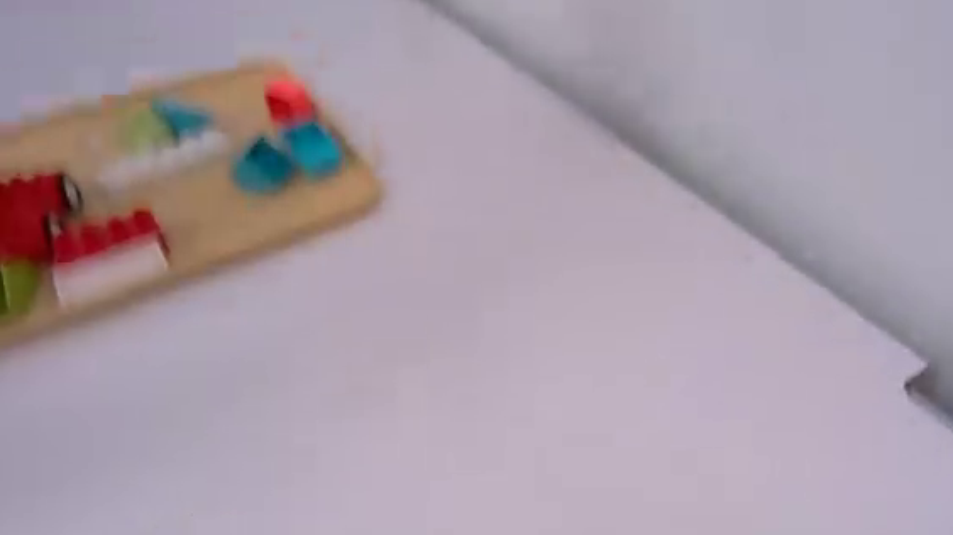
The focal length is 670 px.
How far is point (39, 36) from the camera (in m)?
0.611
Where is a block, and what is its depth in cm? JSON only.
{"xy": [288, 100], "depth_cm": 53.6}
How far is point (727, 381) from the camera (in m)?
0.379
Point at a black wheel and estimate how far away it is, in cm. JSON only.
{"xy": [73, 198], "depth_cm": 47.9}
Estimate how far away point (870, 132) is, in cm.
38.5
